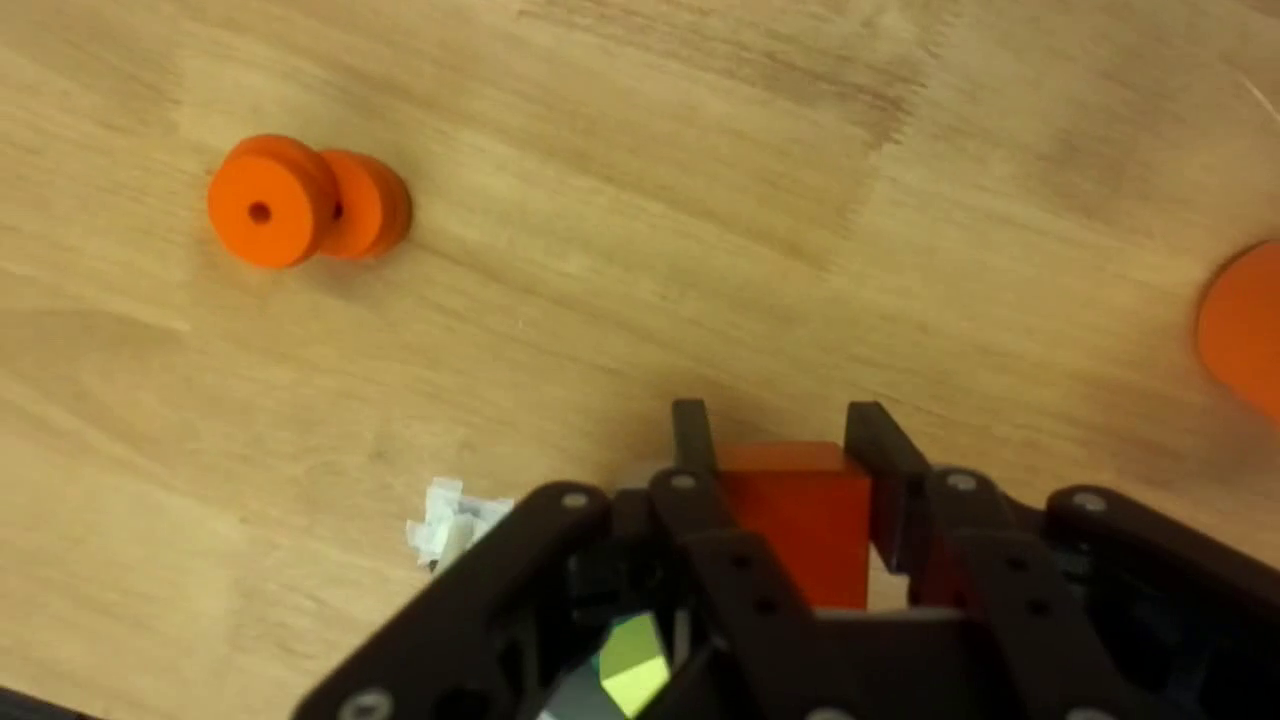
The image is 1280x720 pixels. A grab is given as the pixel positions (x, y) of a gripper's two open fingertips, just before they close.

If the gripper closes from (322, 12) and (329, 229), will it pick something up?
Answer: No

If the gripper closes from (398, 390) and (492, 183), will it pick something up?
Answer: No

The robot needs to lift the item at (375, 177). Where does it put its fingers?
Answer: [[318, 283], [346, 113]]

